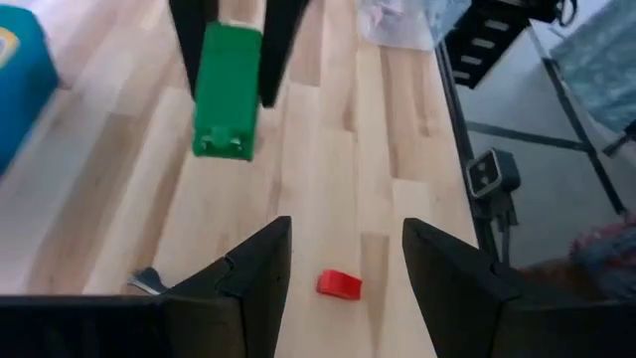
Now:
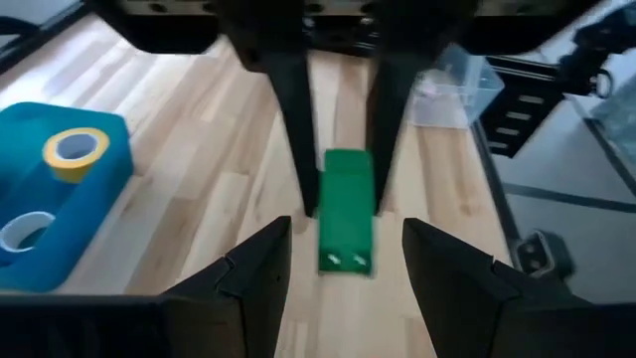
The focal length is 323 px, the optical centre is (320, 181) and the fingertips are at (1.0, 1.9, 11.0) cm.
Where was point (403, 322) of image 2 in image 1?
[360, 239]
